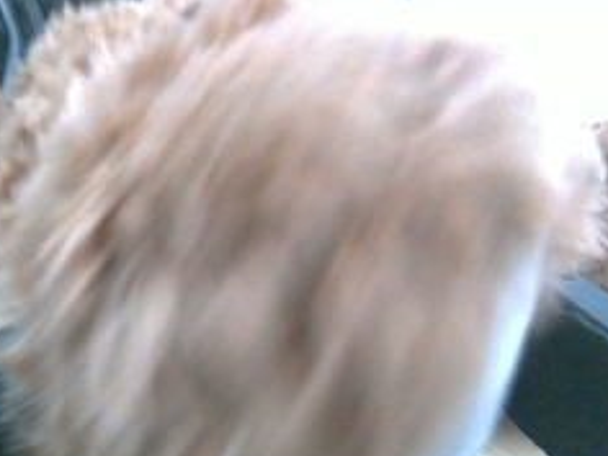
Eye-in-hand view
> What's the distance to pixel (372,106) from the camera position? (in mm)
65 mm
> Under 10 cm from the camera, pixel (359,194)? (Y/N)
Y
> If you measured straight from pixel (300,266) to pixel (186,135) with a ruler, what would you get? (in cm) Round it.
2 cm
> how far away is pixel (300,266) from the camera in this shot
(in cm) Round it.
6 cm
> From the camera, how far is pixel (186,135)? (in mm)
65 mm
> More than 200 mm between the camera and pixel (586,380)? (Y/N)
N
